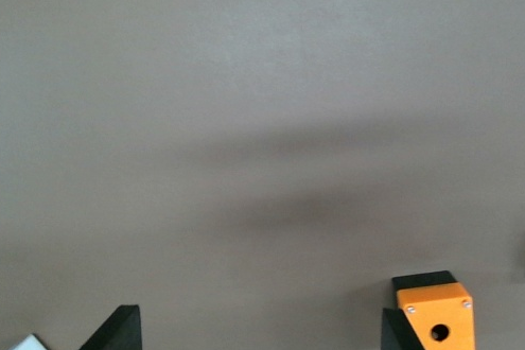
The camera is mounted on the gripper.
Input: offset fingertips→the orange cube at (436,319), gripper frame, all three axes
In millimetres, please.
Output: Right by 167mm, down by 132mm and forward by 258mm.
